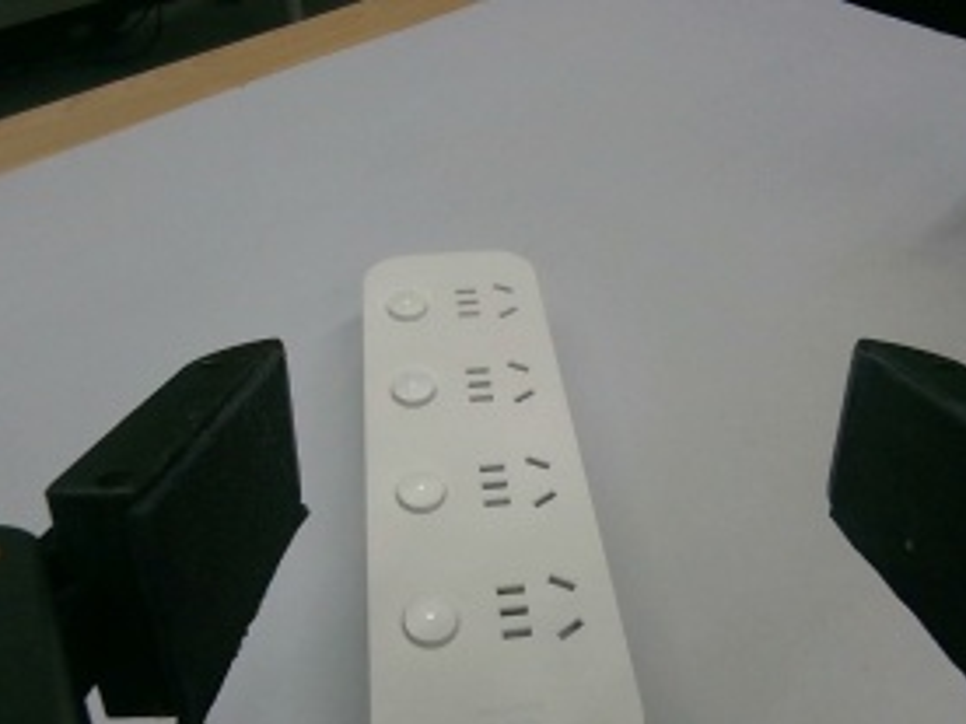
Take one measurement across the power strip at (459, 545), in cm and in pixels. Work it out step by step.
True size ≈ 6.6 cm
Endpoints: (369, 547), (600, 543)
Apparent size = sqrt((600 - 369)^2 + (547 - 543)^2) = 231 px
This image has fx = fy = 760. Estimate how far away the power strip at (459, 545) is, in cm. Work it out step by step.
Distance from the camera = focal length * true size / apparent size = 760 * 6.6 / 231 = 21.7 cm
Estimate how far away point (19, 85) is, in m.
1.626
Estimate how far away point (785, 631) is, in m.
0.235
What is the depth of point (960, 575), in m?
0.085
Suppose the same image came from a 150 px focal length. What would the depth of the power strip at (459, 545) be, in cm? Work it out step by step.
Distance from the camera = focal length * true size / apparent size = 150 * 6.6 / 231 = 4.3 cm
